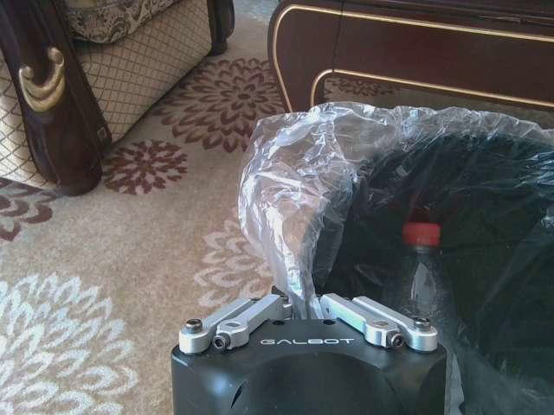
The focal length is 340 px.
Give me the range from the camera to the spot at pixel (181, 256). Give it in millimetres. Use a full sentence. Relative to the camera, the spot at pixel (181, 256) sits at a depth of 706 millimetres.
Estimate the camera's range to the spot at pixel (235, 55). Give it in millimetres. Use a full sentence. From the lens, the spot at pixel (235, 55) is about 1339 millimetres away.
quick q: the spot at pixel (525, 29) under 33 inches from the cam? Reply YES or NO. YES
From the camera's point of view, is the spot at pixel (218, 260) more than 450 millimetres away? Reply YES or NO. YES
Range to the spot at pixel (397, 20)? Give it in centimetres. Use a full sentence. The distance from the camera to the spot at pixel (397, 20) is 51.4 centimetres.
